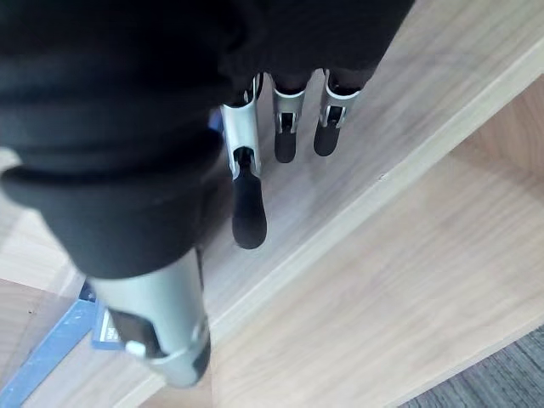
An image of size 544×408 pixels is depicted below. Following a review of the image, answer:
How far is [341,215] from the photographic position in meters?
0.130

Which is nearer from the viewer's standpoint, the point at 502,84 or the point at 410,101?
the point at 502,84

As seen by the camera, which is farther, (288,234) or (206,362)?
(288,234)

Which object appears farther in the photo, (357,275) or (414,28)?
(357,275)

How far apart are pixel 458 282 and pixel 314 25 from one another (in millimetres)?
398

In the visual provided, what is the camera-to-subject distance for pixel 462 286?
34.2 cm

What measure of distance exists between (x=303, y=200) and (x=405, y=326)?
0.326m

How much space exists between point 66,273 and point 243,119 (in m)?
0.556

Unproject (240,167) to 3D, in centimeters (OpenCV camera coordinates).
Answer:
(-1.3, -2.5, 13.7)

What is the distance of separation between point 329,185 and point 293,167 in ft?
0.115

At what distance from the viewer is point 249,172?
13.6cm

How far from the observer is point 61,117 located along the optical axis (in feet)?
0.129

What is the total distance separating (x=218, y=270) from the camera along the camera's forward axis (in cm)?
17.8

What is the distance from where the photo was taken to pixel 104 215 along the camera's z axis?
1.89 inches

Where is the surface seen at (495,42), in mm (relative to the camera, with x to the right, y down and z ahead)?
(102, -76, 111)

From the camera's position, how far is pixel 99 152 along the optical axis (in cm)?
4.2

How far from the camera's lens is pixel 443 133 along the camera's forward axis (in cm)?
10.7
